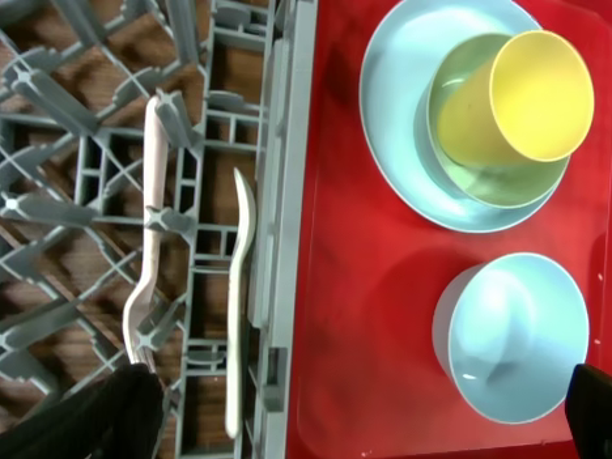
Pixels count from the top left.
Suppose the picture is rotated 270 degrees counterclockwise. Is the yellow-green cup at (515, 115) then in the bottom or top half? Answer: bottom
If the next step is backing off from the yellow-green cup, which way, right or left in the camera image, should the gripper head? Answer: left
